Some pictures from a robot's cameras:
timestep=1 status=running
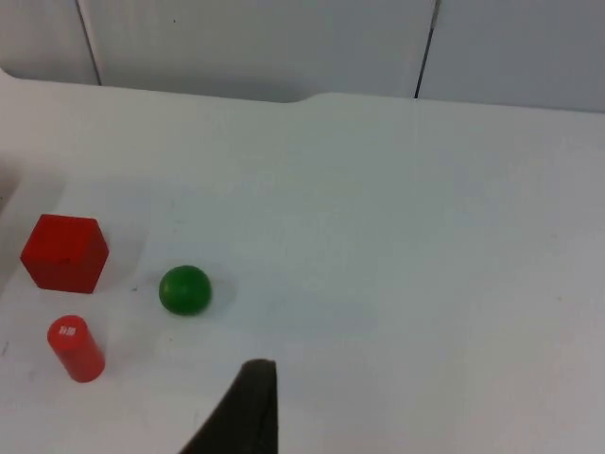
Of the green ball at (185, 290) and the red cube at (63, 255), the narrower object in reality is the green ball.
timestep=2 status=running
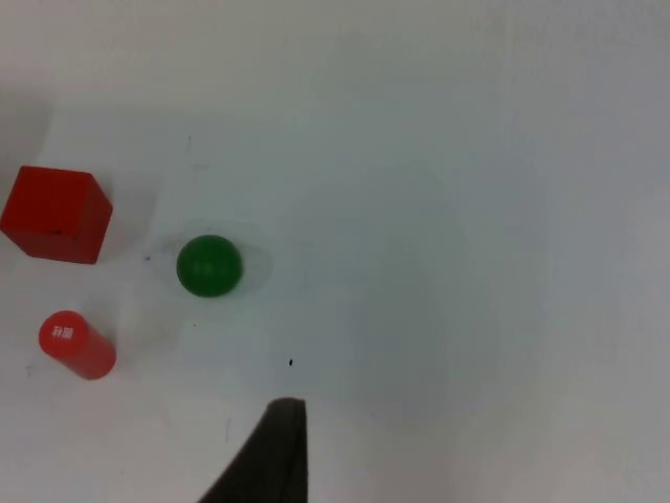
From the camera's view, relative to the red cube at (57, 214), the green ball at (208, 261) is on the right.
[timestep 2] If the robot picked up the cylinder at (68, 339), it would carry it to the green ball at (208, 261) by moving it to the right in the frame.
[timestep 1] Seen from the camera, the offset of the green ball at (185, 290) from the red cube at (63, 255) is 4 inches to the right, 1 inch down and 0 inches back.
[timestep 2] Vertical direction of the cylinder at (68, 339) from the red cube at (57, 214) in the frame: down
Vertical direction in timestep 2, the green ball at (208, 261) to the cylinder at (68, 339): down.
